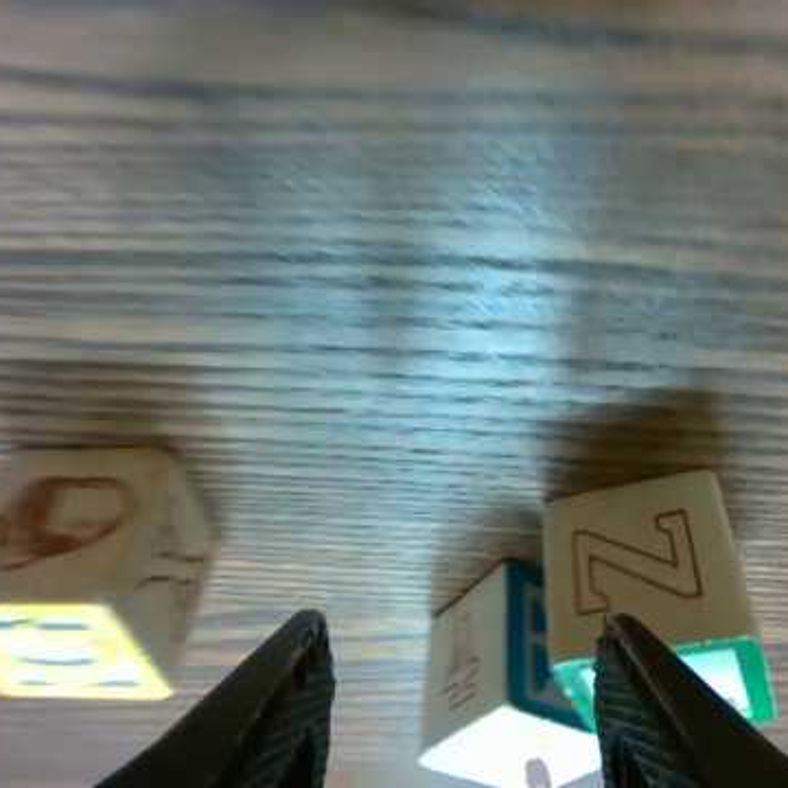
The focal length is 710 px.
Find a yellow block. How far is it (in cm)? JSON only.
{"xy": [40, 649], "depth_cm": 10.7}
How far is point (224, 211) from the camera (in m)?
0.089
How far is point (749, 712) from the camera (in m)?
0.109
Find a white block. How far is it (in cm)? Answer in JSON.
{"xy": [506, 736], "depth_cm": 12.4}
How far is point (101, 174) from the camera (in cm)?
8.7
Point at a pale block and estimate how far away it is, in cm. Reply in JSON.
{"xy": [64, 592], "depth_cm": 10.1}
